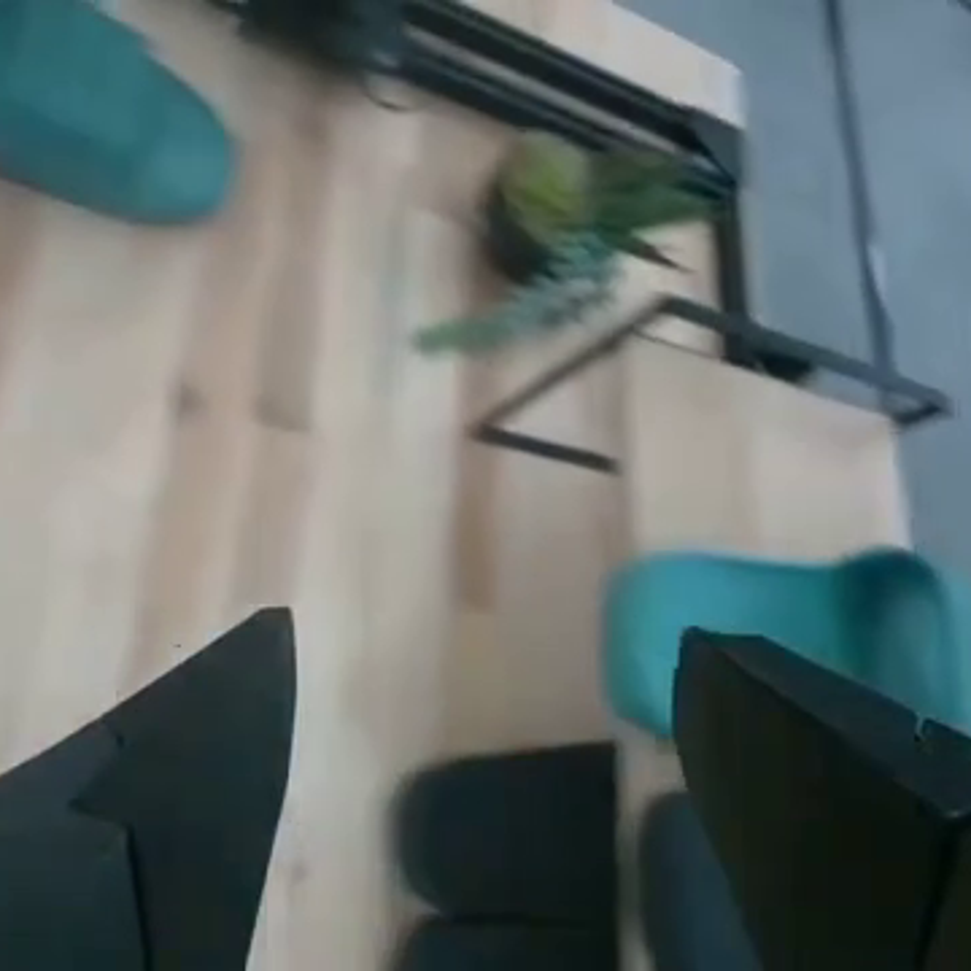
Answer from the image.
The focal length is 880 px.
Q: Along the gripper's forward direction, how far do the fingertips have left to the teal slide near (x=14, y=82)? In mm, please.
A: 385
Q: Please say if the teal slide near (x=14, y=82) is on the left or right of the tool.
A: left
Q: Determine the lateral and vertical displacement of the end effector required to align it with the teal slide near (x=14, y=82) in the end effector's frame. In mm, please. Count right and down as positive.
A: -205, -94
